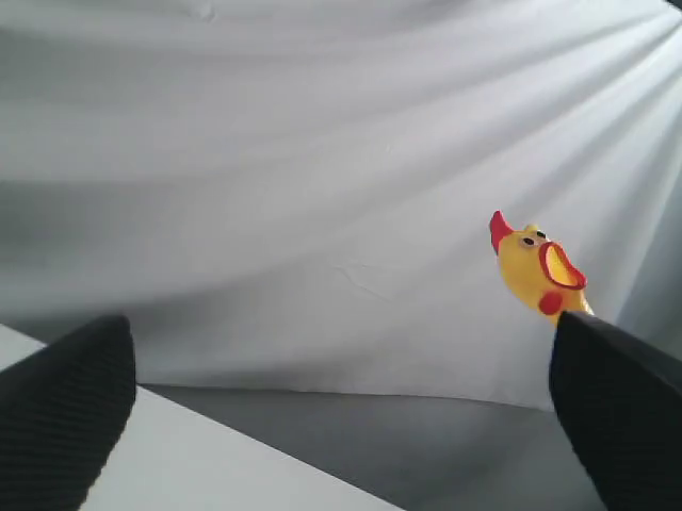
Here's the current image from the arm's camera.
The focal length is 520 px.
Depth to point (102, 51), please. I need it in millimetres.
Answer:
That's 655 millimetres.
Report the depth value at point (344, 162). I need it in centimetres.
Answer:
Depth: 73.3 centimetres.
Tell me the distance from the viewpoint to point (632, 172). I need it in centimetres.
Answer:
Around 84.6 centimetres.
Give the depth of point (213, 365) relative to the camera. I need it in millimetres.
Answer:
745 millimetres from the camera.
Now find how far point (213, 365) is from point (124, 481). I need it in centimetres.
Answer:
29.6 centimetres
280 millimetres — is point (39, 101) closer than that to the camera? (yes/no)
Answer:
No.
